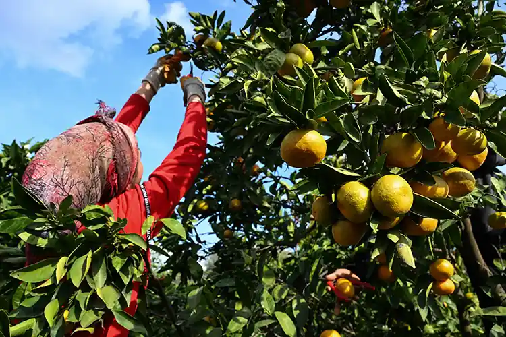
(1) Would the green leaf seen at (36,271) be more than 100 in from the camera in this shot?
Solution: nope
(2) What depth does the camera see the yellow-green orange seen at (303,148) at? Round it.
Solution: 115 cm
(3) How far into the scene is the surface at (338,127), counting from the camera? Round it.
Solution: 118 cm
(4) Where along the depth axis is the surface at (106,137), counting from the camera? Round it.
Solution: 142 cm
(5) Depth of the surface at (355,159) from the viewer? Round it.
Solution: 122 cm
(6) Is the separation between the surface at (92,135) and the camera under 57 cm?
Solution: nope
